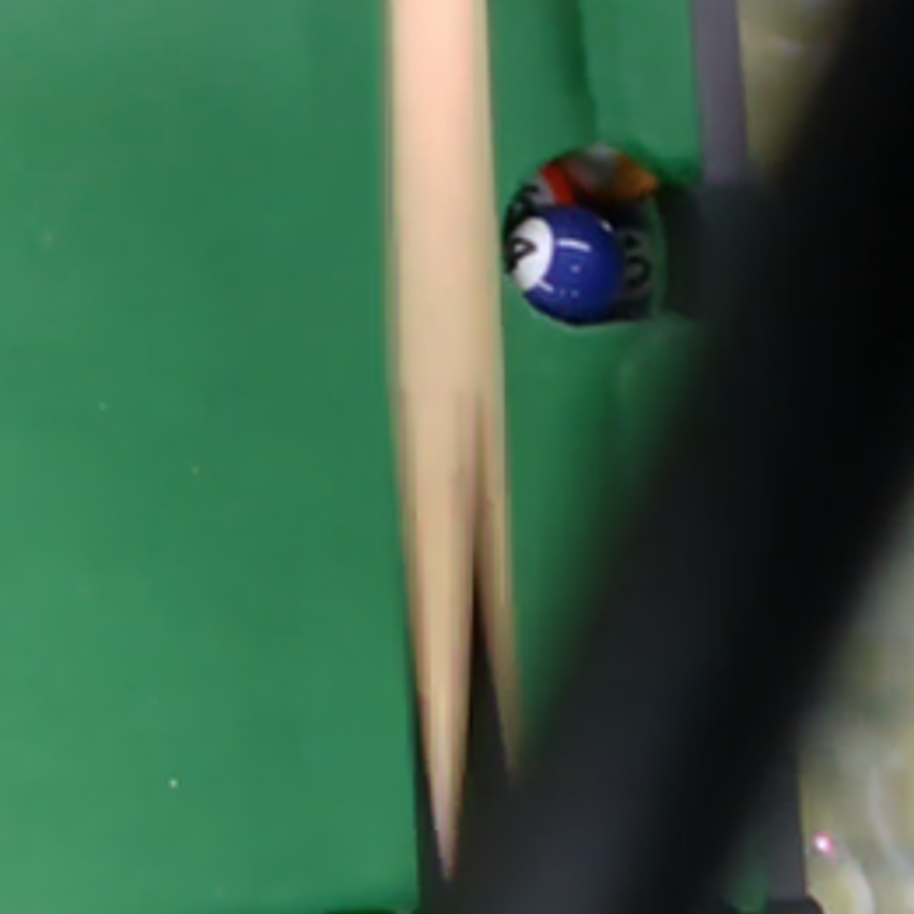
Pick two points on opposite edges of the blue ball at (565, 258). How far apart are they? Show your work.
Real span ≈ 2.2 cm
Edges: (565, 208), (565, 320)
Span in the image = 320 − 208 = 112 px
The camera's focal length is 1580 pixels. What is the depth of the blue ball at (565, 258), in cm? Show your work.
Distance = focal length × real span / span in the image = 1580 × 2.2 / 112 = 31.0 cm
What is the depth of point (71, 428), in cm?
31.1
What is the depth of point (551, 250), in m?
0.32
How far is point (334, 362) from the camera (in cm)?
31.3
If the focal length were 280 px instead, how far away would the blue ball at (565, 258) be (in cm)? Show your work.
Distance = focal length × real span / span in the image = 280 × 2.2 / 112 = 5.5 cm
